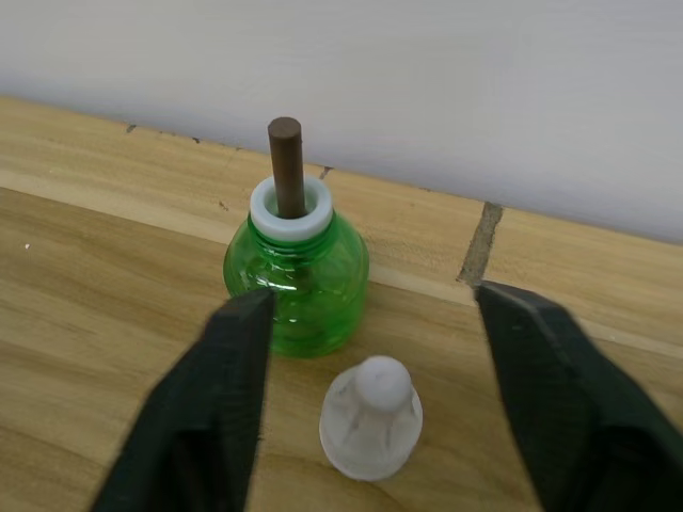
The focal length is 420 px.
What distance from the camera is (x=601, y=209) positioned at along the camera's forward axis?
0.185m

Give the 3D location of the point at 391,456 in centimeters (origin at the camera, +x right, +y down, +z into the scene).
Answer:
(1.4, 5.7, 11.8)

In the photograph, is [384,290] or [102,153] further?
[102,153]

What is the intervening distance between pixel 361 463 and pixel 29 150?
0.214m

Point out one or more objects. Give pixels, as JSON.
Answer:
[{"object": "small clear cap", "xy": [369, 418]}]

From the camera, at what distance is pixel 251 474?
0.259ft

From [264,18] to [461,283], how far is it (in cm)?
13.3

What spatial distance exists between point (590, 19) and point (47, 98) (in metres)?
0.260

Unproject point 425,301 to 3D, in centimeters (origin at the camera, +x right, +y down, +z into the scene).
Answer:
(3.3, 1.8, 16.2)

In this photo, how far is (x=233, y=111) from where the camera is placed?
199mm

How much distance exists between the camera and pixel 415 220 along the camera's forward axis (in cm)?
18.7

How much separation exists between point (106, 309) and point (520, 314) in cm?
14.3

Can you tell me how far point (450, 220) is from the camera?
0.618 ft

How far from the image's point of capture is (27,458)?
124 millimetres

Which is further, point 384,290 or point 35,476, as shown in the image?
point 384,290

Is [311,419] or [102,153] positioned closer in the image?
[311,419]

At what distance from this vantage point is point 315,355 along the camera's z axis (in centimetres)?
14.0

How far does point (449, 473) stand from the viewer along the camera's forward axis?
0.123m
